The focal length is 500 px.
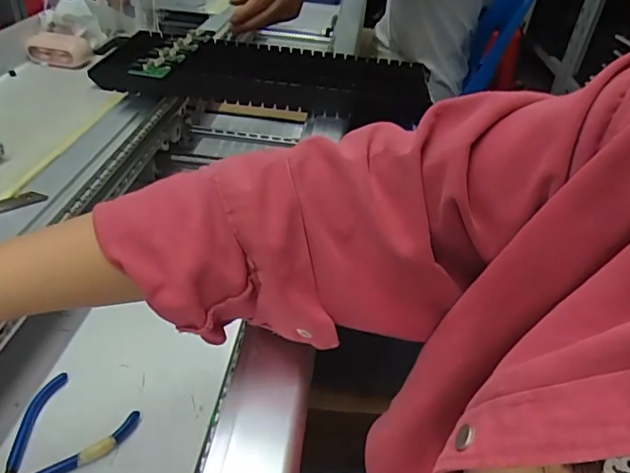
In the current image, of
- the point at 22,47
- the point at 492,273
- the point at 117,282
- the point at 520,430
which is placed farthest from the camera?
the point at 22,47

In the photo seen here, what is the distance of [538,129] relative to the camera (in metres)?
0.240

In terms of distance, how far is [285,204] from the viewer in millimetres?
275

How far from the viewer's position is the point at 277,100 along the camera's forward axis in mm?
599

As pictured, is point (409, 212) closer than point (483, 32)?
Yes

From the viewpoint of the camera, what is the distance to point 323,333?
292mm

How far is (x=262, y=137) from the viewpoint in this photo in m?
0.726

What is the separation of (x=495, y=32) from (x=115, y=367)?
161.0cm

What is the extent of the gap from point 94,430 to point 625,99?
0.435 meters

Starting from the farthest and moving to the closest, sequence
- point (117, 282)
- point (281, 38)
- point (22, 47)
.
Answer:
point (281, 38), point (22, 47), point (117, 282)

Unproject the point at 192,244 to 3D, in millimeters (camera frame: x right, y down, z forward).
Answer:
(-65, 4, 267)

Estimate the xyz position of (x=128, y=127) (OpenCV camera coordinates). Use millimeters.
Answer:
(-202, -118, 543)

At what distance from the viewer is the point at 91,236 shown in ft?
0.875

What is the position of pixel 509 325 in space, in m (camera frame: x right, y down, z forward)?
(0.097, 0.044, 0.249)

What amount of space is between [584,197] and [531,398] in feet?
0.289

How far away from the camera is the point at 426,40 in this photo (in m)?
1.318

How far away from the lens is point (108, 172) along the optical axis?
490 millimetres

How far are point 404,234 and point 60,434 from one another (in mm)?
333

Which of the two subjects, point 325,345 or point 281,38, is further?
point 281,38

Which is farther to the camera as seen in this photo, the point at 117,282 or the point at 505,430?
the point at 117,282

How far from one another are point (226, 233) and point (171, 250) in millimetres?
30

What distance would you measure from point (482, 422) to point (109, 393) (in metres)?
0.325

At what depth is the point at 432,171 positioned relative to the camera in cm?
25.6
